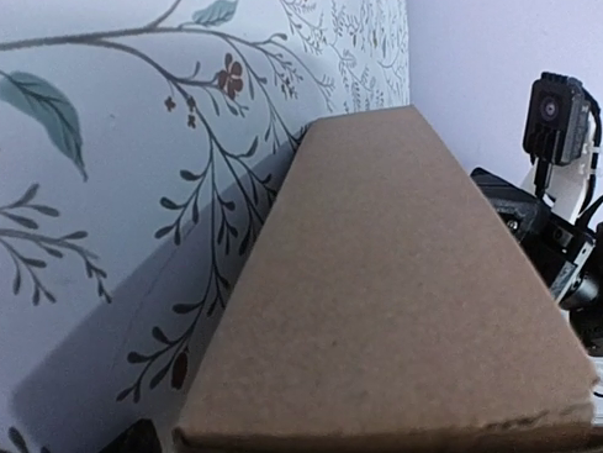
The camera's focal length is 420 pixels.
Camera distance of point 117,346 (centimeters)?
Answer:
8.8 centimeters
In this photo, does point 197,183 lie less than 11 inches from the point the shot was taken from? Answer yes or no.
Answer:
Yes
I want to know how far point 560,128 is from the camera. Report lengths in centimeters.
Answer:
20.9 centimeters
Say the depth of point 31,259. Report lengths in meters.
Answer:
0.066 meters
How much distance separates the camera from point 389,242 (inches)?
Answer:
3.2 inches
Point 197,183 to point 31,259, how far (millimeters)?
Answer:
57 millimeters
